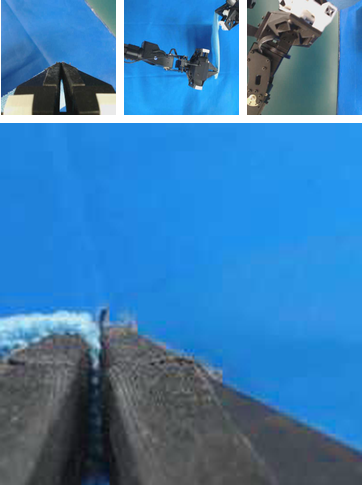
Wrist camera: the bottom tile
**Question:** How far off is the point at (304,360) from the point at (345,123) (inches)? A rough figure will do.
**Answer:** The distance is about 3 in.

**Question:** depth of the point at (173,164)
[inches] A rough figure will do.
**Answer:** Estimated at 13 in.

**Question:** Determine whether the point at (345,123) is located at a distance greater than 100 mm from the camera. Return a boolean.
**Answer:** true

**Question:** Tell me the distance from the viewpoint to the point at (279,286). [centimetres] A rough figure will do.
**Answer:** About 31 cm.

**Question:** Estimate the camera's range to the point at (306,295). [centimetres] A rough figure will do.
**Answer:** Close to 31 cm.

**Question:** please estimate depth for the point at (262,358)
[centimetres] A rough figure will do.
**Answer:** Its depth is about 30 cm.

